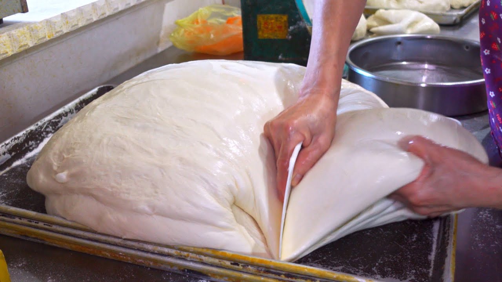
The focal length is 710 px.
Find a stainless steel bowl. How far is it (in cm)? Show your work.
Pixel: (421, 73)
Edge pixels: (347, 58), (484, 85)
Apparent size = √((484 - 347)² + (85 - 58)²) = 140 px
Physical size ≈ 27.5 cm
Depth = focal length × physical size / apparent size = 710 × 27.5 / 140 = 139.5 cm
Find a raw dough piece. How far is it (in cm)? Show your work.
Pixel: (227, 162)
Edge pixels: (30, 169), (484, 158)
Apparent size = √((484 - 30)² + (169 - 158)²) = 454 px
Physical size ≈ 60.8 cm
Depth = focal length × physical size / apparent size = 710 × 60.8 / 454 = 95.1 cm
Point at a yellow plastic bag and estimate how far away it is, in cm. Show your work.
Pixel: (210, 31)
Edge pixels: (169, 36), (242, 27)
Apparent size = √((242 - 169)² + (36 - 27)²) = 74 px
Physical size ≈ 16.8 cm
Depth = focal length × physical size / apparent size = 710 × 16.8 / 74 = 161.2 cm
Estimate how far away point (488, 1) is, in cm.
106.8
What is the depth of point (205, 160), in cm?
93.6
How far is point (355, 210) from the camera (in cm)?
92.6
